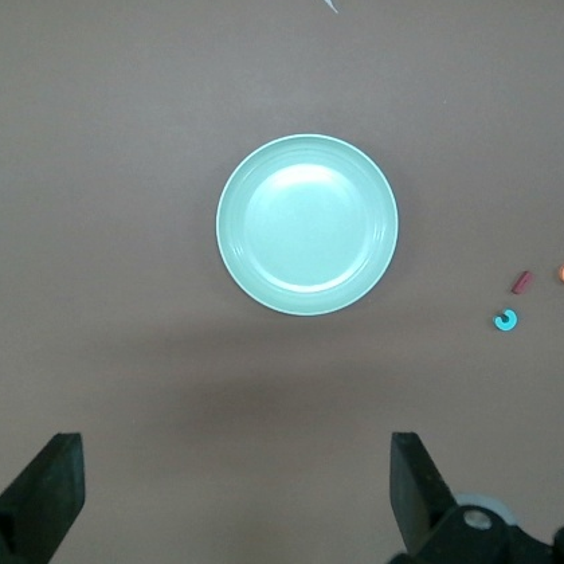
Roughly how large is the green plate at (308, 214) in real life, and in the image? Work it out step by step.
Real size ≈ 19.8 cm
Edge pixels: (306, 134), (306, 314)
Size in the image = 314 − 134 = 180 px
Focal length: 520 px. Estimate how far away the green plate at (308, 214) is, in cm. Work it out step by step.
Distance from the camera = focal length × real size ÷ size in the image = 520 × 19.8 ÷ 180 = 57.2 cm
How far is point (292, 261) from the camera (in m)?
0.589
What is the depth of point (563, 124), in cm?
58.3
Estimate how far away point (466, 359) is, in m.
0.606
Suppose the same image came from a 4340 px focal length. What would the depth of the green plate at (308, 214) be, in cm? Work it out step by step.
Distance from the camera = focal length × real size ÷ size in the image = 4340 × 19.8 ÷ 180 = 477.4 cm
